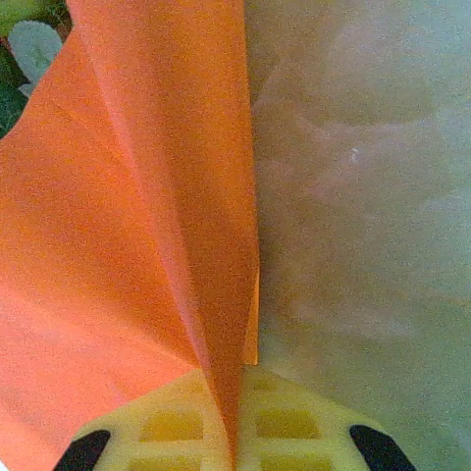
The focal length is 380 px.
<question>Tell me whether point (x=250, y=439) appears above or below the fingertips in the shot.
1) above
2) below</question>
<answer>2</answer>
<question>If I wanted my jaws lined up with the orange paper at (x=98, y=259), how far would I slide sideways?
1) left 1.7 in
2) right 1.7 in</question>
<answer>1</answer>
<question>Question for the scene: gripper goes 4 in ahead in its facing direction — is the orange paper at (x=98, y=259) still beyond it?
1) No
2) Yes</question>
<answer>1</answer>
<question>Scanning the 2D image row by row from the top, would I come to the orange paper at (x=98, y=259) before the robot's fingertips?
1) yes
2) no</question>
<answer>1</answer>
